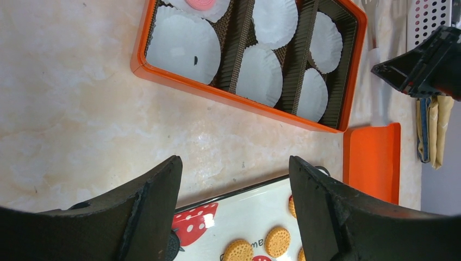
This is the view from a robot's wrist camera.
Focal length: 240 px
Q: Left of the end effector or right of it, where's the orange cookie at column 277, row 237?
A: Right.
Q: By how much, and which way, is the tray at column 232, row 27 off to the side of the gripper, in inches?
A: 0.1 inches left.
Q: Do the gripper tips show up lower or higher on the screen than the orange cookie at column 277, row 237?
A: Higher.
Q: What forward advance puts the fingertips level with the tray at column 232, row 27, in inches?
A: 8.2 inches.
